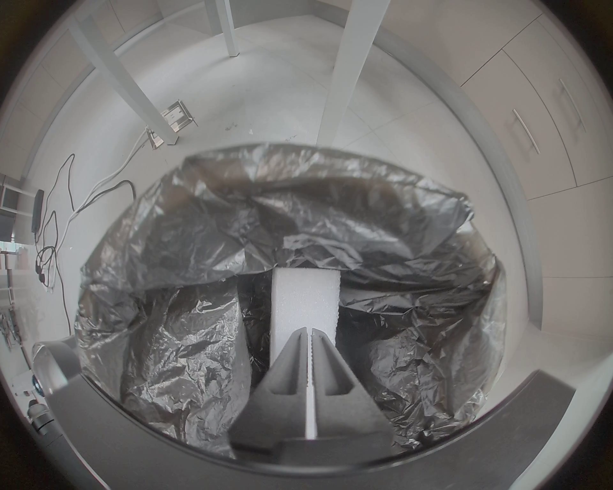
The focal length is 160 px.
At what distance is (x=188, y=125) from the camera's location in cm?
27.3

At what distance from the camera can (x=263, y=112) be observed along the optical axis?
0.964 ft

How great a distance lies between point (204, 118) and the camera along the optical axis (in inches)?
10.95

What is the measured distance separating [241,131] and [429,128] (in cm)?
51.0

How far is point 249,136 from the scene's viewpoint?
0.287m

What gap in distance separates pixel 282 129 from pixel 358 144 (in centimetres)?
16.3

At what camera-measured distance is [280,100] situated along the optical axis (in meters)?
0.300

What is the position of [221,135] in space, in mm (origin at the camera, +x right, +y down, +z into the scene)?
(-177, -228, 281)

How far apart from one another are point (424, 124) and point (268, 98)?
43.0cm

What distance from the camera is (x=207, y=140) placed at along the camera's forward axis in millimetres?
277

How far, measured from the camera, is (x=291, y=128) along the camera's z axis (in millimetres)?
297

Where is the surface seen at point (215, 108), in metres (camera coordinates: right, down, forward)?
(-0.210, -0.318, 0.282)

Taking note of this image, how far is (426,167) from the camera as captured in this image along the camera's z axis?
0.332 meters

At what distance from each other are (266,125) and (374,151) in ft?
0.780

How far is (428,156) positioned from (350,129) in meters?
0.222

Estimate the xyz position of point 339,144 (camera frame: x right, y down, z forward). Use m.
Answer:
(0.069, -0.210, 0.307)

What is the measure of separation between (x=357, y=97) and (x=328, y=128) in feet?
0.893

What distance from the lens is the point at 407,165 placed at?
0.324m
